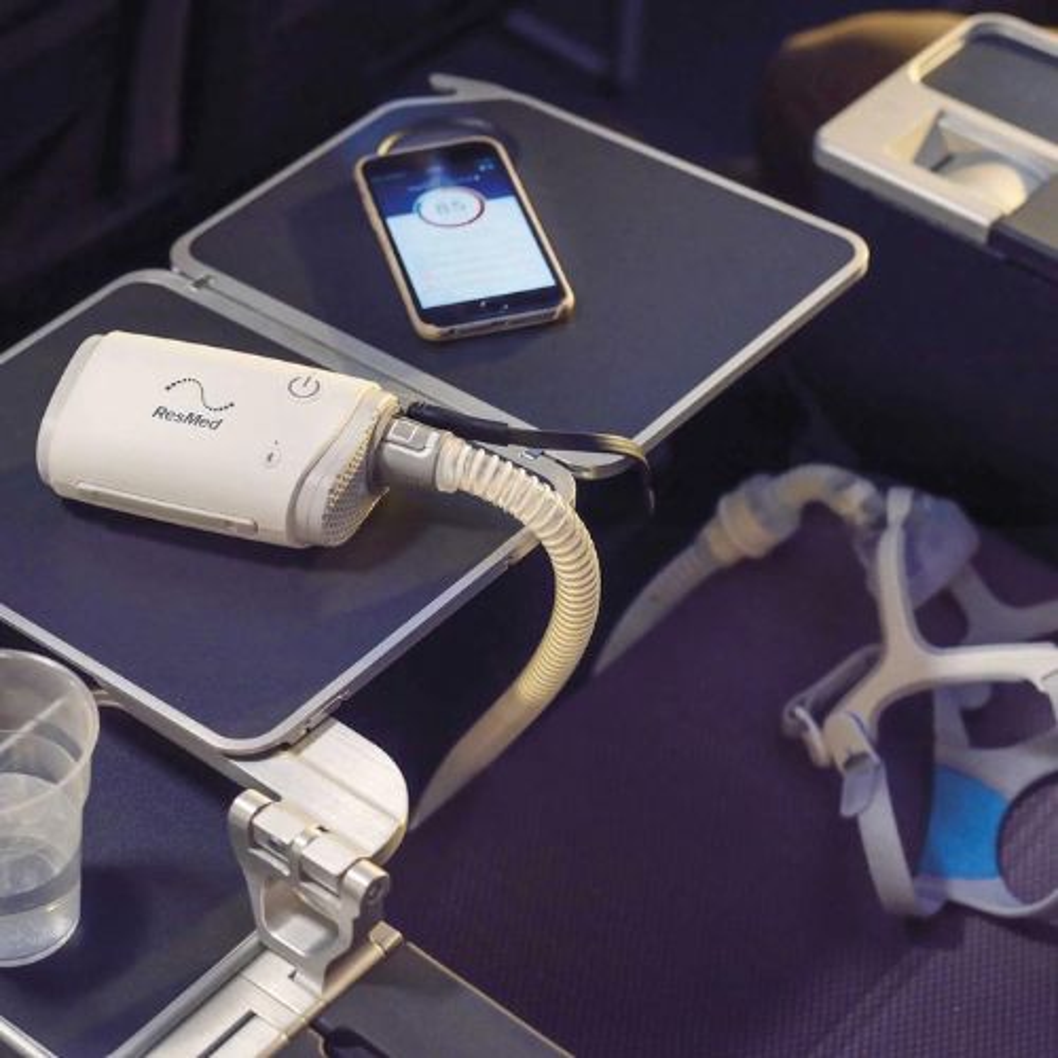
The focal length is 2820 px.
Looking at the picture, what's the actual width of the smartphone in inches?
2.7 in
Looking at the picture, what's the actual width of the tray table latch in inches?
1.7 in
the depth at the smartphone in inches?
47.1 in
